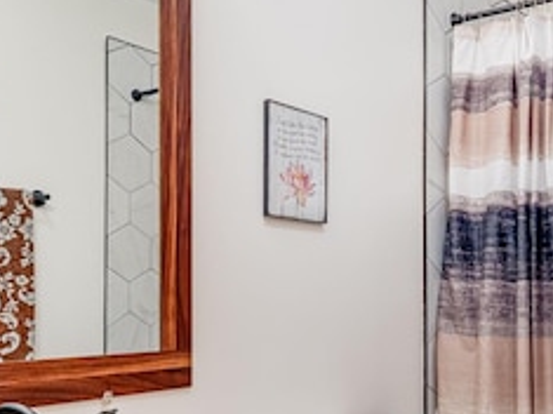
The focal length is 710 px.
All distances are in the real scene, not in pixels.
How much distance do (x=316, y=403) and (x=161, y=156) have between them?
69cm

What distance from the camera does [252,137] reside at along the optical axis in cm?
161

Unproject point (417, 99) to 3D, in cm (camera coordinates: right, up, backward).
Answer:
(43, 31, -215)

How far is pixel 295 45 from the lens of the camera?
1.75 metres

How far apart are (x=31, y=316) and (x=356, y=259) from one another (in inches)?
34.5

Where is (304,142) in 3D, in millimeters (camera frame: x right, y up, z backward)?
(76, 146, -1720)

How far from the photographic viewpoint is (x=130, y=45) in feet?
4.66

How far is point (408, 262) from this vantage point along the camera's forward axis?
204 centimetres

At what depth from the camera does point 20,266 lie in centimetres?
124

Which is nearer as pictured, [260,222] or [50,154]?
[50,154]

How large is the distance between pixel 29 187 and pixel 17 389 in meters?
0.33

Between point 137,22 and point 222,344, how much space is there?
64 centimetres

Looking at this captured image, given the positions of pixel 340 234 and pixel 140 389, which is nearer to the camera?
pixel 140 389

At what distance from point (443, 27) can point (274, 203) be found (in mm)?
1001

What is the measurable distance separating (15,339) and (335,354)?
2.61 ft

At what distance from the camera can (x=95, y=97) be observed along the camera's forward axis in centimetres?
137

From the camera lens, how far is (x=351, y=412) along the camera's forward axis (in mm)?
1774

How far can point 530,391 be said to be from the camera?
1849mm

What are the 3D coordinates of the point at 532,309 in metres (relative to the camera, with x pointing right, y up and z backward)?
(0.72, -0.28, -1.88)

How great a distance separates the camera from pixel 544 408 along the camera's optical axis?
6.01ft
